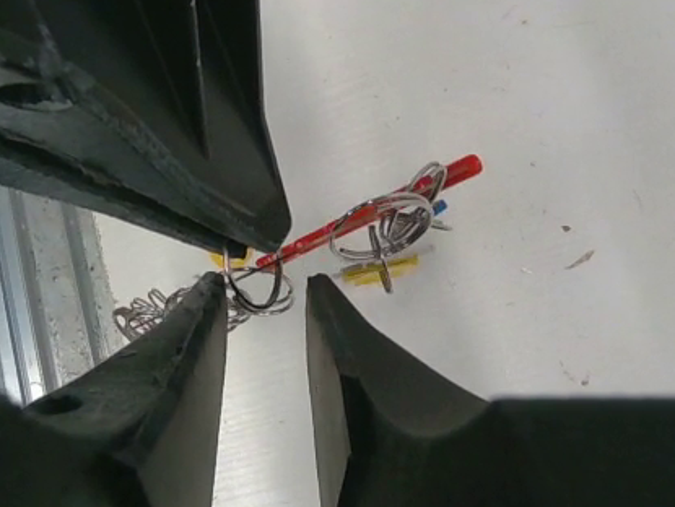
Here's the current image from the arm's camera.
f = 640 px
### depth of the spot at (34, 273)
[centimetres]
34.3cm

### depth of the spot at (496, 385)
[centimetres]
31.1cm

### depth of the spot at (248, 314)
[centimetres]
32.3cm

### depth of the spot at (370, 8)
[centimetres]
34.3cm

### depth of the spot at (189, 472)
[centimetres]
8.3cm

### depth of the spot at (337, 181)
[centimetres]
33.1cm

